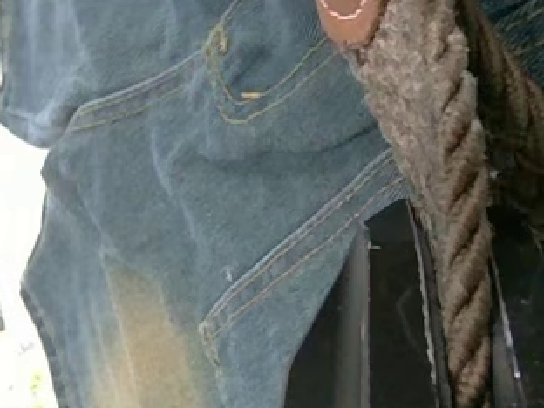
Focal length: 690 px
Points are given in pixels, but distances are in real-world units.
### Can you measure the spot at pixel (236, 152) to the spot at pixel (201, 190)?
0.030 m

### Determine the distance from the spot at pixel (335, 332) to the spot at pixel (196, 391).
0.236 m

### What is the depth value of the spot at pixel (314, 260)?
0.211 m

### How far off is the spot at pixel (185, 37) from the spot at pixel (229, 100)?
0.038 m

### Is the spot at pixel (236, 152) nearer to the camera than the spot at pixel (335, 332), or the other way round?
The spot at pixel (335, 332)

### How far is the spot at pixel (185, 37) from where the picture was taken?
0.257 m

